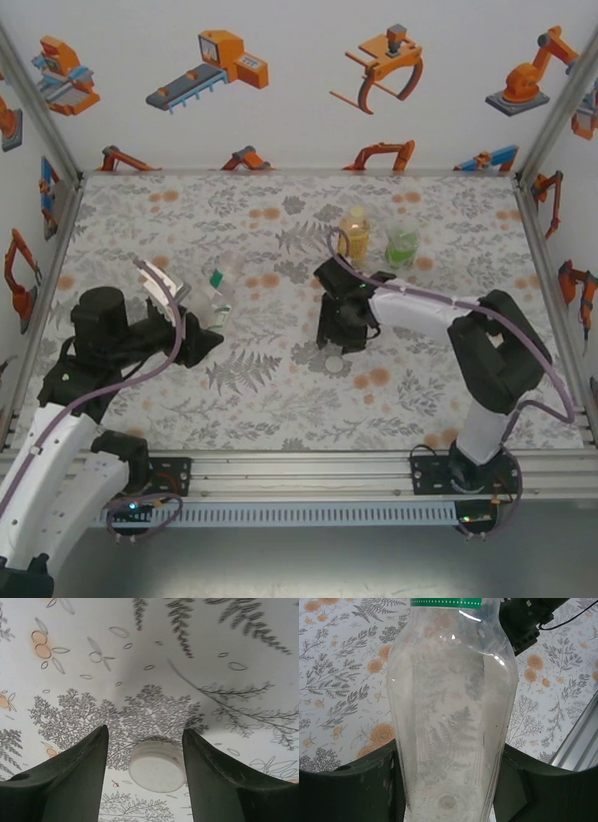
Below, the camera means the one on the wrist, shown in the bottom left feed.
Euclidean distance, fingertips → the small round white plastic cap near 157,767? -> It measures 2.8 centimeters.
